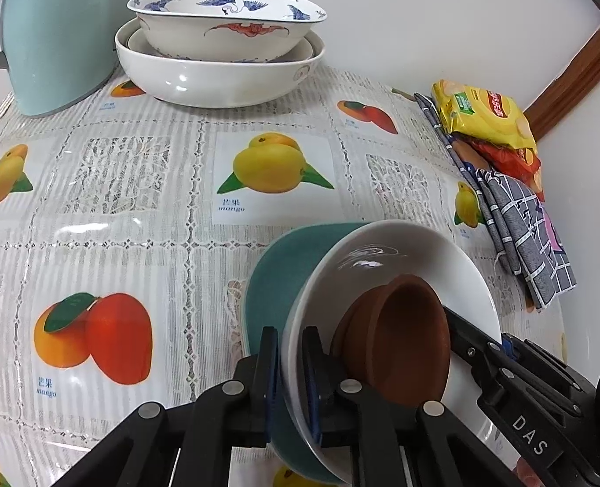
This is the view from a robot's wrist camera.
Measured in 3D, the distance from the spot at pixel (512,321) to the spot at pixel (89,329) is 40 cm.
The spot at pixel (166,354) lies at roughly 13 cm from the camera.
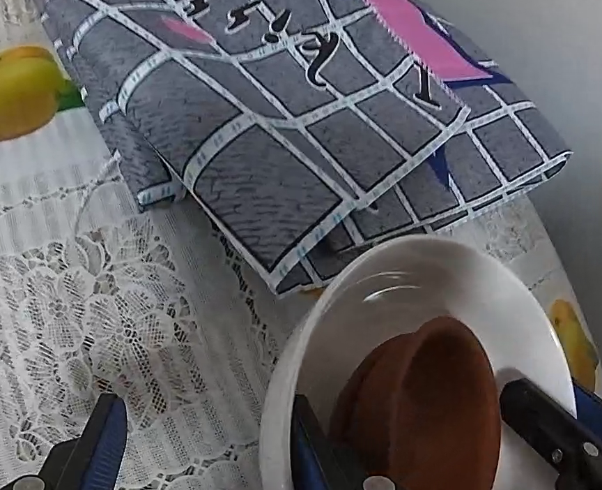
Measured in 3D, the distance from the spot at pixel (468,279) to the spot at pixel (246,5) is 16 cm.
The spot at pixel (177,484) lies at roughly 12 cm from the camera.
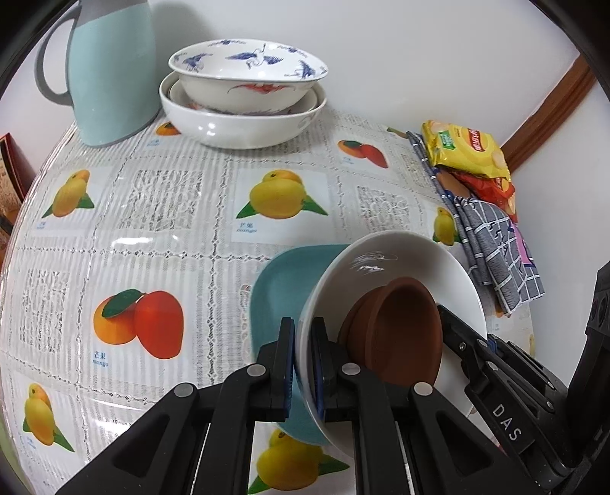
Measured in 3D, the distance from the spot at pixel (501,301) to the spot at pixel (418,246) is 25 cm.
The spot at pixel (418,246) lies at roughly 13 cm from the camera.
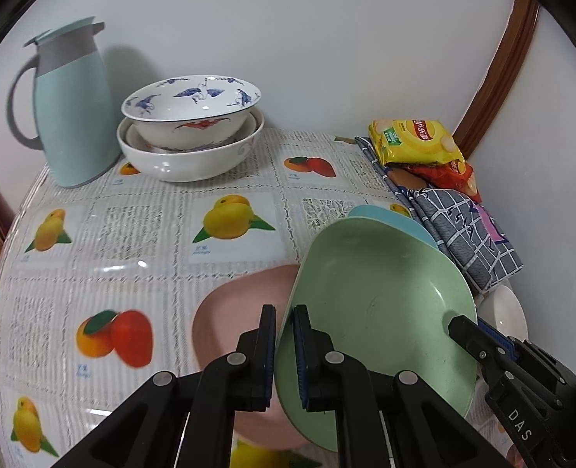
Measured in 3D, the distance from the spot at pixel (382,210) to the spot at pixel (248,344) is 26 cm.
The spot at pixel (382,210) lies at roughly 29 cm from the camera.
